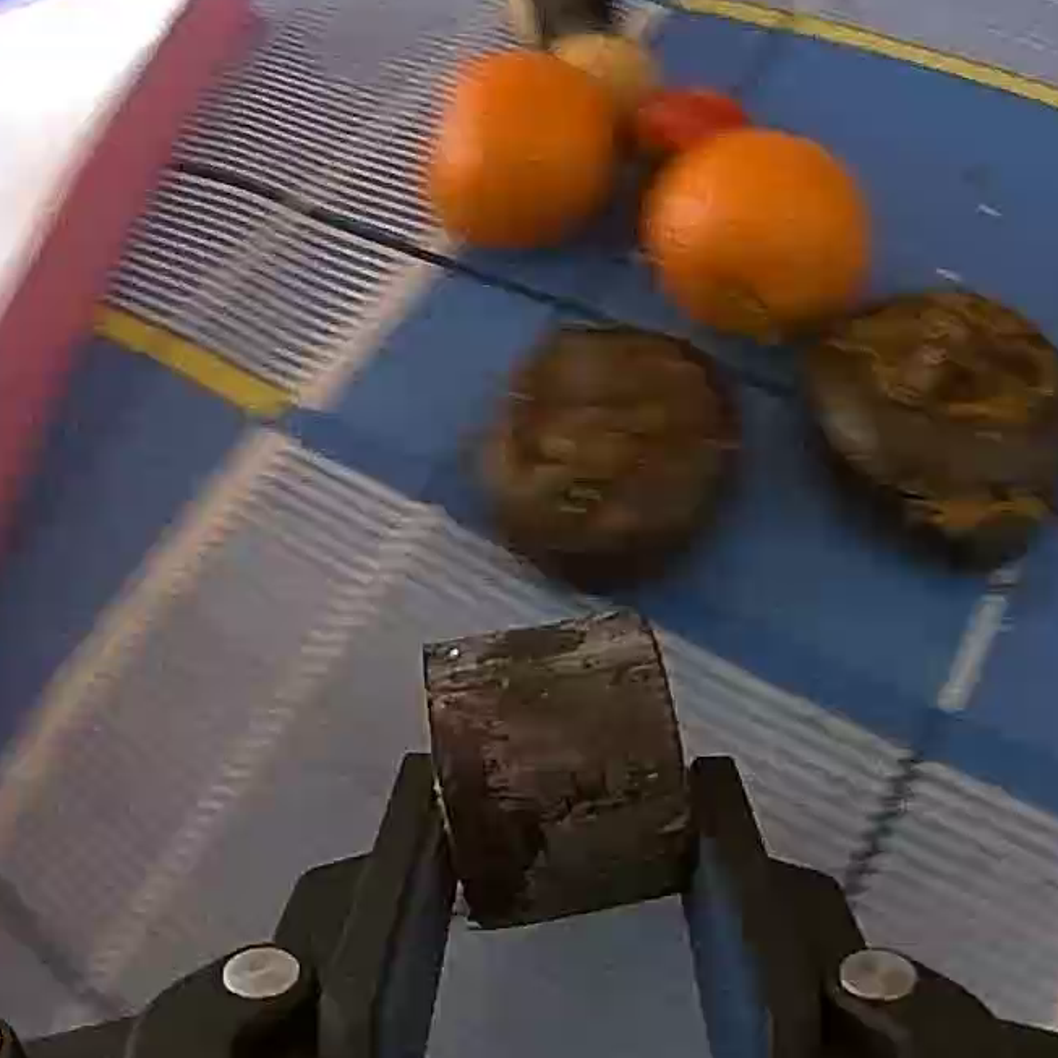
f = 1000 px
[request] how wide the dark cut chunk is in cm? Number only.
[reply] 2.8
[request] Range to the tray in cm? Number only.
[reply] 18.6
[request] What distance is the dark cut chunk from the camera at in cm? Number only.
[reply] 10.7
